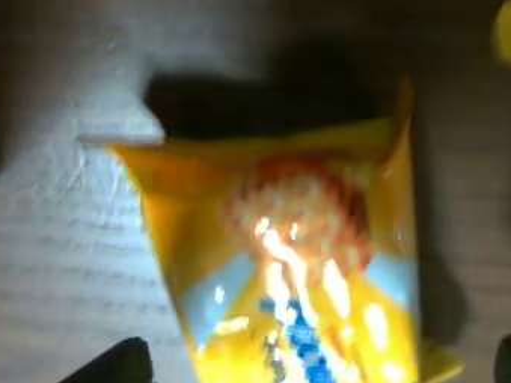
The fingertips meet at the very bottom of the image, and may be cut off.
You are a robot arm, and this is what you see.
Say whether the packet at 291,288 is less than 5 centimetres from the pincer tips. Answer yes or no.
Yes.

